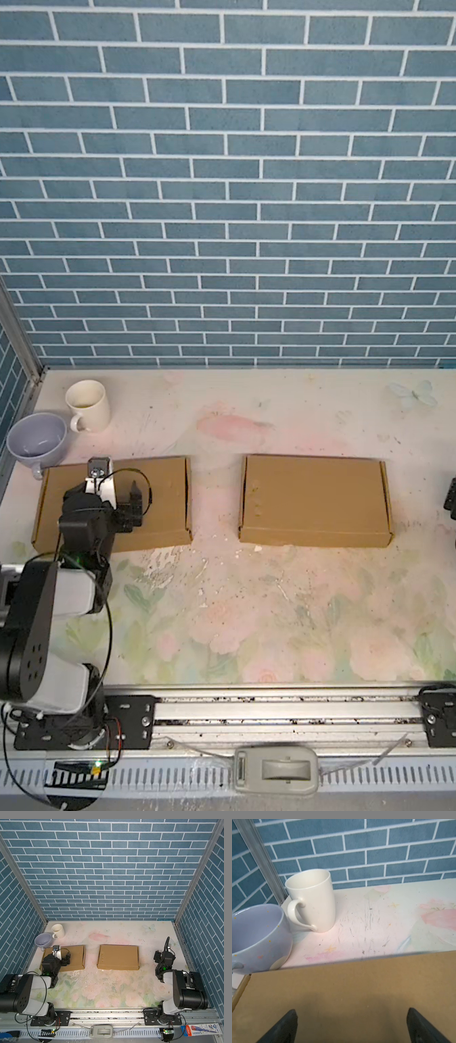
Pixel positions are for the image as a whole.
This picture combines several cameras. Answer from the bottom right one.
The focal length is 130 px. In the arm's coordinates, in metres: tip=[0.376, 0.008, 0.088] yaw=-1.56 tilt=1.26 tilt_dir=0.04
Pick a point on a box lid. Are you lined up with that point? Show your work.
Box lid: pixel (370, 983)
Going straight down, the gripper lands at: (352, 1025)
Gap right in the picture: about 0.020 m
Gap up in the picture: about 0.036 m
Picture right, in the arm's axes = (cos(yaw), sin(yaw)) = (cos(-1.56), sin(-1.56)) = (0.011, -1.000)
Picture up, in the arm's axes = (-sin(yaw), cos(yaw)) = (1.000, 0.011)
Move = gap right * picture right + gap up * picture up = 0.020 * (0.011, -1.000) + 0.036 * (1.000, 0.011) = (0.036, -0.020) m
New position = tip + move = (0.376, 0.008) + (0.036, -0.020) = (0.412, -0.012) m
Distance to move = sqrt(0.036^2 + (-0.020)^2) = 0.041 m
Lined up (within 0.02 m)? 0.041 >= 0.02, so no
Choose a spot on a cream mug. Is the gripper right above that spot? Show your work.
Cream mug: pixel (312, 900)
Going straight down, the gripper lands at: (352, 1025)
Gap right in the picture: about -0.062 m
Gap up in the picture: about 0.170 m
Picture right, in the arm's axes = (cos(yaw), sin(yaw)) = (cos(-1.56), sin(-1.56)) = (0.011, -1.000)
Picture up, in the arm's axes = (-sin(yaw), cos(yaw)) = (1.000, 0.011)
Move = gap right * picture right + gap up * picture up = -0.062 * (0.011, -1.000) + 0.170 * (1.000, 0.011) = (0.169, 0.064) m
New position = tip + move = (0.376, 0.008) + (0.169, 0.064) = (0.545, 0.072) m
Distance to move = sqrt(0.169^2 + 0.064^2) = 0.181 m
Lined up (within 0.02 m)? 0.181 >= 0.02, so no
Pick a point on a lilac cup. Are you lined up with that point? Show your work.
Lilac cup: pixel (244, 939)
Going straight down, the gripper lands at: (352, 1025)
Gap right in the picture: about -0.202 m
Gap up in the picture: about 0.144 m
Picture right, in the arm's axes = (cos(yaw), sin(yaw)) = (cos(-1.56), sin(-1.56)) = (0.011, -1.000)
Picture up, in the arm's axes = (-sin(yaw), cos(yaw)) = (1.000, 0.011)
Move = gap right * picture right + gap up * picture up = -0.202 * (0.011, -1.000) + 0.144 * (1.000, 0.011) = (0.142, 0.204) m
New position = tip + move = (0.376, 0.008) + (0.142, 0.204) = (0.518, 0.212) m
Distance to move = sqrt(0.142^2 + 0.204^2) = 0.249 m
Lined up (within 0.02 m)? 0.249 >= 0.02, so no
